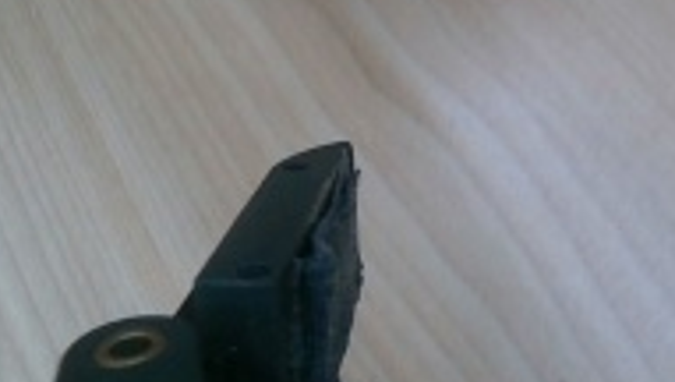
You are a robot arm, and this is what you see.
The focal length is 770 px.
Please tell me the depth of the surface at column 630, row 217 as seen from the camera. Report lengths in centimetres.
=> 19.8
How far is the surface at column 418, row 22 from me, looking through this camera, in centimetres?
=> 22.0
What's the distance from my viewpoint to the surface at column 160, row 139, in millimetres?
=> 211
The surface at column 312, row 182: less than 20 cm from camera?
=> Yes
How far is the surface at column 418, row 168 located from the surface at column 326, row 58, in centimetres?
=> 4.1
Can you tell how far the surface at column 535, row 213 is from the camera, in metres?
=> 0.199
